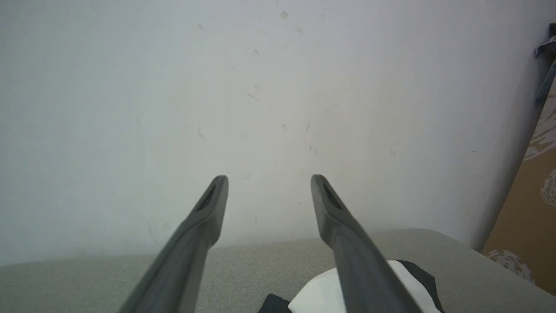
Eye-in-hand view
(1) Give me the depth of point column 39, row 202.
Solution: From where the picture was taken, point column 39, row 202 is about 16.8 in away.
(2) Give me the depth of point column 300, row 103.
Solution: From where the picture was taken, point column 300, row 103 is about 20.7 in away.
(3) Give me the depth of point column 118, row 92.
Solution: From where the picture was taken, point column 118, row 92 is about 16.6 in away.
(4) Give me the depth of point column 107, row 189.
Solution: From where the picture was taken, point column 107, row 189 is about 18.0 in away.
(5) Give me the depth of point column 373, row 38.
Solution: From where the picture was taken, point column 373, row 38 is about 21.2 in away.
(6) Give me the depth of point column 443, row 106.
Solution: From where the picture was taken, point column 443, row 106 is about 25.1 in away.
